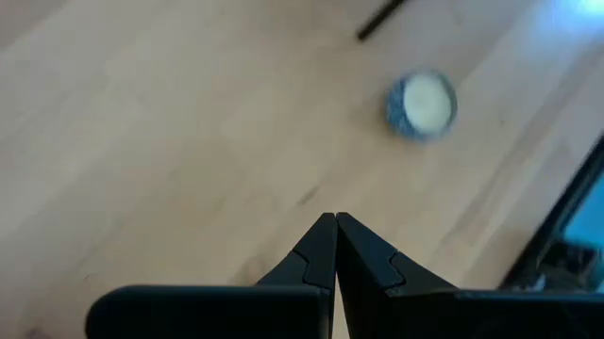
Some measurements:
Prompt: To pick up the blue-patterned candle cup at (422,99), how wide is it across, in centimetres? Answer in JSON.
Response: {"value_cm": 6.7}

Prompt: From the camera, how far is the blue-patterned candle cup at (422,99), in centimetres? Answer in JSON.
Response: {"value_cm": 27.4}

